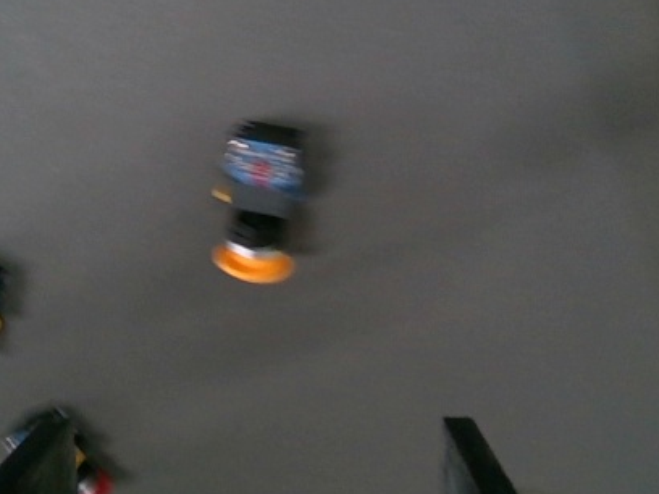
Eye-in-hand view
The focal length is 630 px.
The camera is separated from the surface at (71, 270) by 0.379 m.
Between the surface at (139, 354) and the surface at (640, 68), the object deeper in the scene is the surface at (139, 354).
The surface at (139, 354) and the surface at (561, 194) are 0.273 m apart.
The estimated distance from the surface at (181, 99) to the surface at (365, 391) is 0.211 m.
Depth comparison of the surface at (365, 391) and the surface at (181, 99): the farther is the surface at (365, 391).
